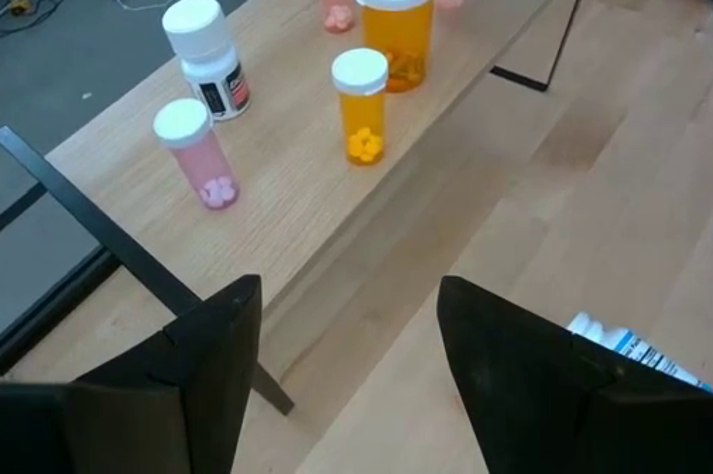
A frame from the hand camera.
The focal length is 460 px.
the round white cap located at column 181, row 126 width (real): 2.7cm
the round white cap located at column 181, row 126 observed depth: 21.9cm
